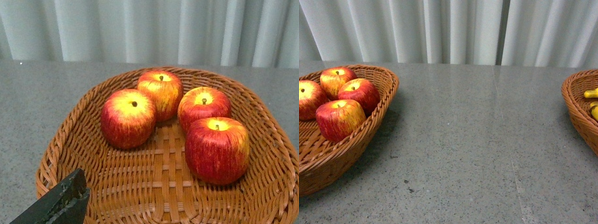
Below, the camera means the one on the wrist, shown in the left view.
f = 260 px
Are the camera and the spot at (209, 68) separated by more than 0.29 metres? Yes.
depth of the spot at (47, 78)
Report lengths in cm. 59 centimetres.
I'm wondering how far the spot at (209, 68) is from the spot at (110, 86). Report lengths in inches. 13 inches.
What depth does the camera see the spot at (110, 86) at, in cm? 40 centimetres.
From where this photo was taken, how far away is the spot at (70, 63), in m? 0.68 metres.
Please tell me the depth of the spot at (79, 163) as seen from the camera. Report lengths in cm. 28 centimetres.
